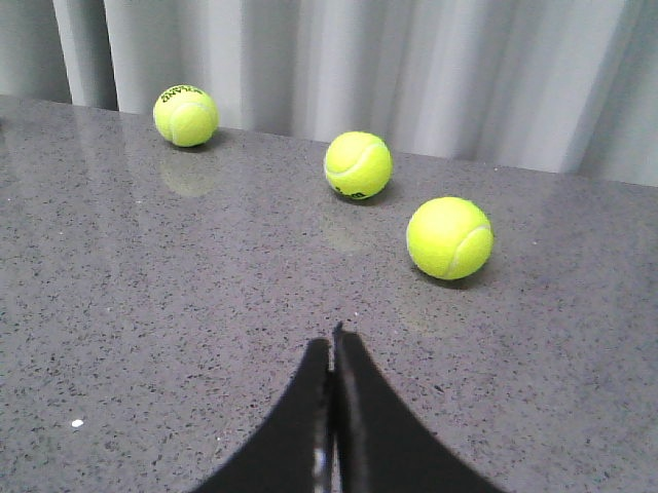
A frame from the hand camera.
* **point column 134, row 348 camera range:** 12.9 inches
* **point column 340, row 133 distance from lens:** 24.9 inches
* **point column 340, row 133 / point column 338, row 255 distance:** 9.7 inches
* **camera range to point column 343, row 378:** 3.6 inches
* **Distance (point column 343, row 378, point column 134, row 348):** 10.7 inches
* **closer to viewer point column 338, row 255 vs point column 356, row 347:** point column 356, row 347
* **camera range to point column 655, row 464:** 11.5 inches
